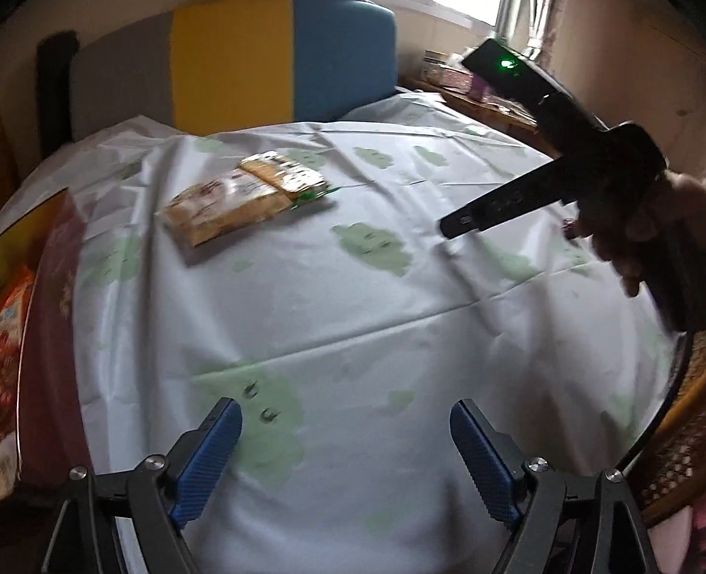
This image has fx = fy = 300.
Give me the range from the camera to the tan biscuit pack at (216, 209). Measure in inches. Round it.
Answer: 8
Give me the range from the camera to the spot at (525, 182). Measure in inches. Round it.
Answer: 5
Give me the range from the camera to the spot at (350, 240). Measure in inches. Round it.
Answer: 9
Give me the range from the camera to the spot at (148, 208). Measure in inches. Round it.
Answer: 9
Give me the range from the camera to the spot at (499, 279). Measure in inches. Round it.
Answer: 8
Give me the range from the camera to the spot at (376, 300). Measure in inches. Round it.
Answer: 7
